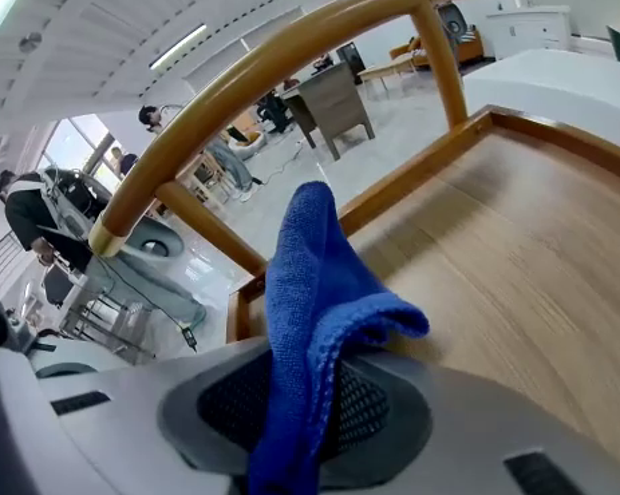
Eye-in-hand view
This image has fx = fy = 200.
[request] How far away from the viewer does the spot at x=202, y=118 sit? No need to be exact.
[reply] Looks like 10 centimeters.
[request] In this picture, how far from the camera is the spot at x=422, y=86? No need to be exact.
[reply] 223 centimeters from the camera.
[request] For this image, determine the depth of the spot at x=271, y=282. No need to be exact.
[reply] Around 10 centimeters.
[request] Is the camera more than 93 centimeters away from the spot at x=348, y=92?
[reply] Yes
